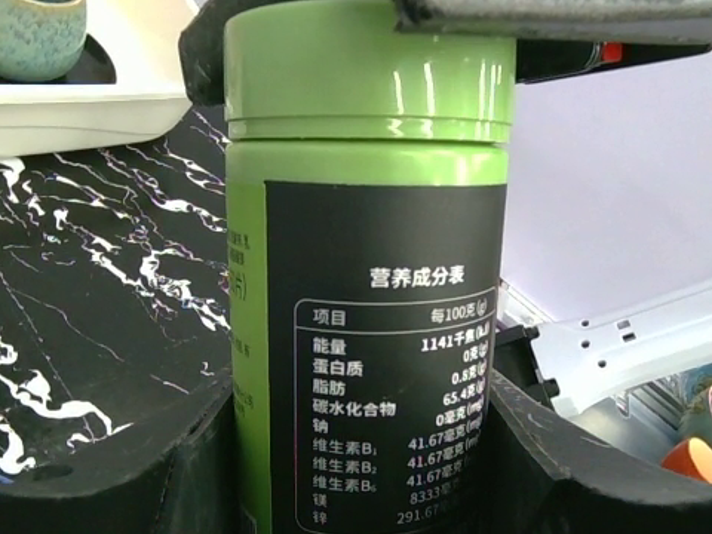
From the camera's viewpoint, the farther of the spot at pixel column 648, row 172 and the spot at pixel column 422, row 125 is the spot at pixel column 648, row 172.
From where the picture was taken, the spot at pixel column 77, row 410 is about 38.1 centimetres away.
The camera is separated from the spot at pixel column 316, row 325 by 8.8 centimetres.
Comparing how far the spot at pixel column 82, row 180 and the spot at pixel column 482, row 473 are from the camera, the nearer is the spot at pixel column 482, row 473.
